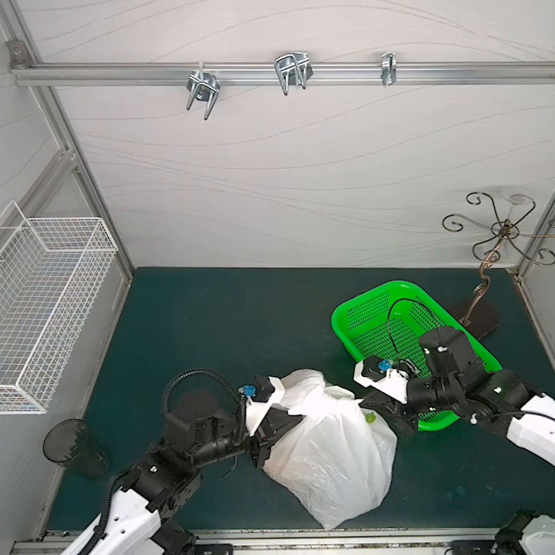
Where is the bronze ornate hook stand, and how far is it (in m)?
(476, 315), 1.072 m
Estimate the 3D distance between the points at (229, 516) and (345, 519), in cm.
22.8
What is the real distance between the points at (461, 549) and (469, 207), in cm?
69.4
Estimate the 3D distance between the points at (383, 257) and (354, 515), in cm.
71.8
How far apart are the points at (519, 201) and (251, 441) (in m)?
0.763
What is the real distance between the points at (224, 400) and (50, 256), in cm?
51.3
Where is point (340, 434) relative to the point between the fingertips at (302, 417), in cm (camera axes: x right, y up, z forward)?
6.4, -2.3, -2.2
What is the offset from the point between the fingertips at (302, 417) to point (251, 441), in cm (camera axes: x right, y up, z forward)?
-7.8, -2.1, -6.7
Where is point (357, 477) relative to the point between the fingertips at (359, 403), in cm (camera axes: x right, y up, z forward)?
-0.5, -12.5, -1.8
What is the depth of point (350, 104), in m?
0.898
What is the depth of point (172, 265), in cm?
125.3
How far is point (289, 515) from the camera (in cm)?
80.7
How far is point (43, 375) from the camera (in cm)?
60.3
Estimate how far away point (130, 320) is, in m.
1.135
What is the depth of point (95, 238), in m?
0.742
